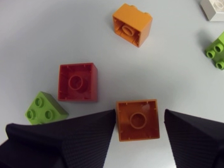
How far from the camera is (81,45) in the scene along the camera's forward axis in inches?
5.91

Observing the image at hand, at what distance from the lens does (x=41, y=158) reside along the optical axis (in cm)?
4.4

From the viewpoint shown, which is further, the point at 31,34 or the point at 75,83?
the point at 31,34

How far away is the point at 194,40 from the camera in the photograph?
0.447ft

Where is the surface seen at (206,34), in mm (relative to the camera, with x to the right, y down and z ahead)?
(109, -58, 136)

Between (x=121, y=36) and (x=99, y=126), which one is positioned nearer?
(x=99, y=126)

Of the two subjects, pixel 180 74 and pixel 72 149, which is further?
pixel 180 74

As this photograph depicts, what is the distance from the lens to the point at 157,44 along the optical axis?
14.0 centimetres

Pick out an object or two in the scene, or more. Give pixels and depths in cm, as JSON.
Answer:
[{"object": "red brick", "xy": [77, 82], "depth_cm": 12.7}, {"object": "orange brick", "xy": [137, 120], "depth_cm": 11.0}, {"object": "small white brick", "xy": [218, 7], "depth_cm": 11.9}, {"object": "green brick", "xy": [46, 108], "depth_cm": 12.2}]

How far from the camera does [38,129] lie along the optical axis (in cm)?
5.6

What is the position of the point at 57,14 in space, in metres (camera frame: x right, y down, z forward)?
(-0.076, -0.089, 0.165)

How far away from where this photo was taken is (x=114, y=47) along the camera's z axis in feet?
0.476

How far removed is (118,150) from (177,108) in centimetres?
6.9

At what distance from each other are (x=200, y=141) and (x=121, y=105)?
0.225ft

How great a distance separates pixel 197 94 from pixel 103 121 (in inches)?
3.77

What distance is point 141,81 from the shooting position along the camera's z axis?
0.135m

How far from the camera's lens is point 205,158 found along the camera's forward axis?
0.048 meters

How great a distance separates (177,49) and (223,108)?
0.083 metres
